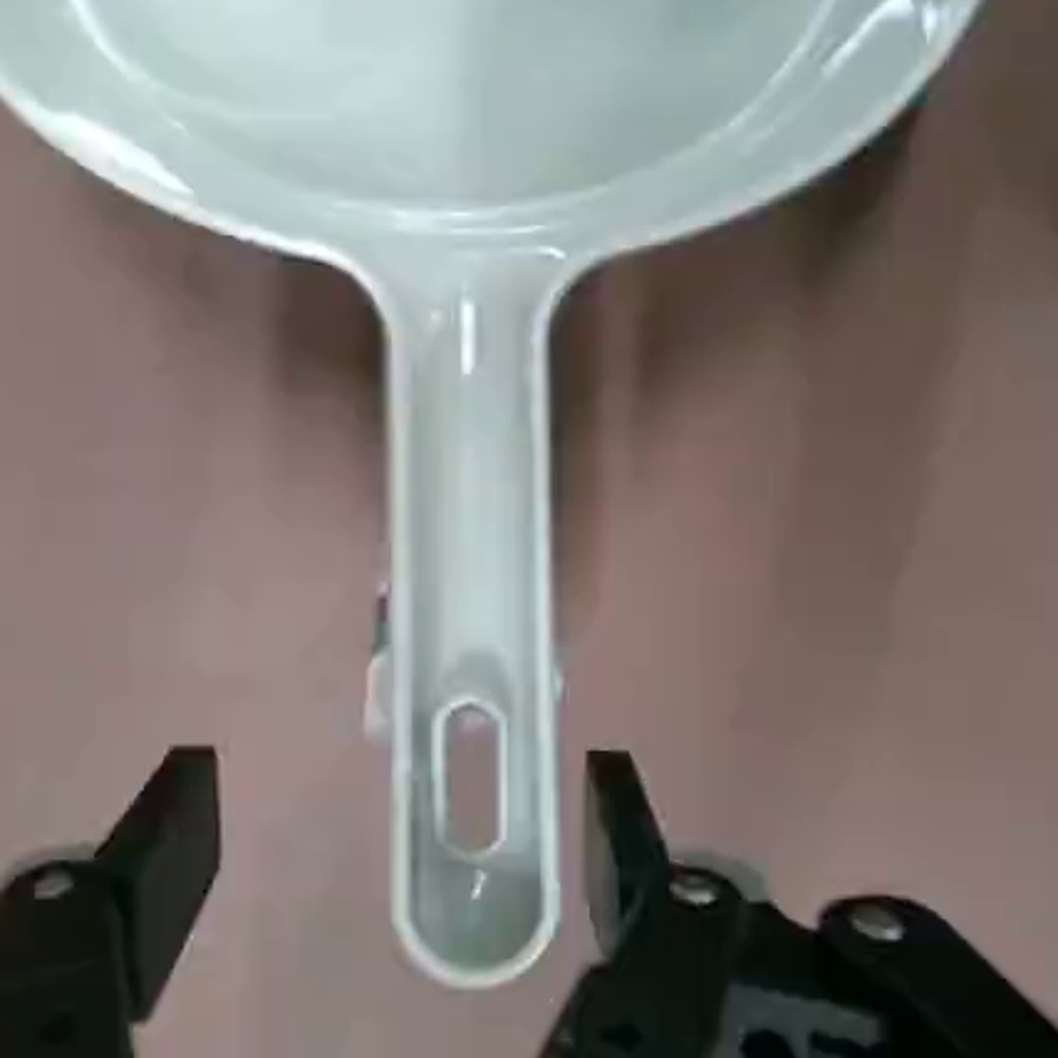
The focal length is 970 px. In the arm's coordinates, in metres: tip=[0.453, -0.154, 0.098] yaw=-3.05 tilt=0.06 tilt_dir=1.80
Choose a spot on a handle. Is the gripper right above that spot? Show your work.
Handle: at (469, 613)
Spot straight below the gripper: (405, 778)
Gap right in the picture ≈ 0.011 m
Gap up in the picture ≈ 0.025 m
Picture right, in the arm's axes = (cos(yaw), sin(yaw)) = (cos(-3.05), sin(-3.05)) = (-0.996, -0.091)
Picture up, in the arm's axes = (-sin(yaw), cos(yaw)) = (0.091, -0.996)
Move = gap right * picture right + gap up * picture up = 0.011 * (-0.996, -0.091) + 0.025 * (0.091, -0.996) = (-0.009, -0.026) m
New position = tip + move = (0.453, -0.154) + (-0.009, -0.026) = (0.444, -0.180) m
Distance to move = sqrt((-0.009)^2 + (-0.026)^2) = 0.028 m
Lined up (within 0.02 m)? 0.028 >= 0.02, so no
